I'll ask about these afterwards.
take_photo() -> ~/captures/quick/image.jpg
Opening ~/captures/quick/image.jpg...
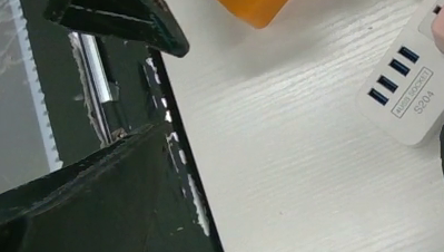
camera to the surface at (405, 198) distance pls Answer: 0.299 meters or so.
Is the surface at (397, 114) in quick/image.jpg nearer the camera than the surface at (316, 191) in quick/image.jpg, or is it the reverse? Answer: Pretty sure it's the surface at (397, 114) in quick/image.jpg.
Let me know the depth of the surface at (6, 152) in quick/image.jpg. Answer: It's 0.471 meters away.
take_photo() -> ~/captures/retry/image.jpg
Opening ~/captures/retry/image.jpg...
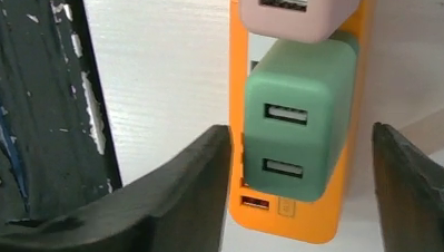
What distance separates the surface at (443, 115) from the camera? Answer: 0.184 meters from the camera.
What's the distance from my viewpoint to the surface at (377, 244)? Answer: I'd estimate 0.235 meters.
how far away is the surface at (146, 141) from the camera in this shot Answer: Roughly 0.261 meters.
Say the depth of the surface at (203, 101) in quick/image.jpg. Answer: Roughly 0.378 meters from the viewpoint.
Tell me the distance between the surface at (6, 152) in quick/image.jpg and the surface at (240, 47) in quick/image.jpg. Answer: Just about 0.244 meters.
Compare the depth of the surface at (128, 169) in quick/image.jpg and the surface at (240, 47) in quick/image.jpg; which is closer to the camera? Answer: It looks like the surface at (128, 169) in quick/image.jpg is nearer.
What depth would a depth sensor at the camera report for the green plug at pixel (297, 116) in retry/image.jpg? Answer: Depth: 0.131 meters.
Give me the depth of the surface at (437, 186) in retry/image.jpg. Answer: The surface at (437, 186) in retry/image.jpg sits about 0.089 meters away.
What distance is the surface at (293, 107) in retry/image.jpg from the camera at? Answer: The depth is 0.128 meters.
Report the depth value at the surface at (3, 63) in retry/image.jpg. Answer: 0.272 meters or so.
